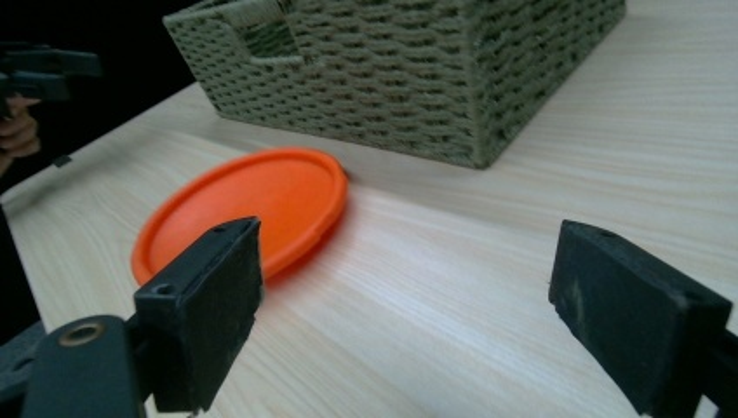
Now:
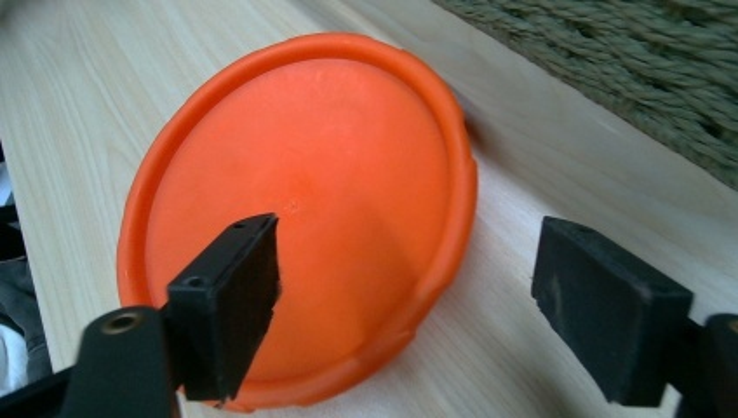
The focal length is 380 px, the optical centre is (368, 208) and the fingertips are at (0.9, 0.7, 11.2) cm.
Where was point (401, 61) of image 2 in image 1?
[307, 151]
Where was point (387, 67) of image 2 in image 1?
[300, 157]
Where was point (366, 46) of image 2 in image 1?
[289, 150]
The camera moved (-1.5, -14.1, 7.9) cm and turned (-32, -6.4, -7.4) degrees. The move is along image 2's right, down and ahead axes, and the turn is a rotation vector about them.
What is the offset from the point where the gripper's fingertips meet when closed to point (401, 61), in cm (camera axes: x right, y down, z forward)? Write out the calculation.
Same point in image 1: (307, 151)
Lens distortion: small
Without the rotation = (307, 151) rotated by (32, 6.4, 7.4) degrees = (366, -122)
Parallax in y = -122 - 61 = -183 px
Pixels from centre = -122 - 208 = -330 px
Depth = (focal length · move down - pixels from centre · move ahead) / parallax = (380 · (-14.1) - (-330) · 7.9) / (-183) = (-5358 - (-2607)) / (-183) = -2751 / (-183) = 15.0 cm
Right of the camera = (x - centre x) · depth / focal length = (401 - 368) · 15.0 / 380 = 1.3 cm
Down from the camera = (y - centre y) · depth / focal length = (61 - 208) · 15.0 / 380 = -5.8 cm
From the fingertips = (right, down, depth) - fingertips = (1.3, -5.8, 15.0) - (0.9, 0.7, 11.2) = (0.4, -6.5, 3.8) cm
Between the fingers? no
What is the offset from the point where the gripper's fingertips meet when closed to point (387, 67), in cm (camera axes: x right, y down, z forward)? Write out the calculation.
Same point in image 1: (300, 157)
Lens distortion: small
Without the rotation = (300, 157) rotated by (32, 6.4, 7.4) degrees = (357, -112)
Parallax in y = -112 - 67 = -179 px
Pixels from centre = -112 - 208 = -320 px
Depth = (focal length · move down - pixels from centre · move ahead) / parallax = (380 · (-14.1) - (-320) · 7.9) / (-179) = (-5358 - (-2528)) / (-179) = -2830 / (-179) = 15.8 cm
Right of the camera = (x - centre x) · depth / focal length = (387 - 368) · 15.8 / 380 = 0.8 cm
Down from the camera = (y - centre y) · depth / focal length = (67 - 208) · 15.8 / 380 = -5.9 cm
From the fingertips = (right, down, depth) - fingertips = (0.8, -5.9, 15.8) - (0.9, 0.7, 11.2) = (-0.1, -6.6, 4.6) cm
Between the fingers? no
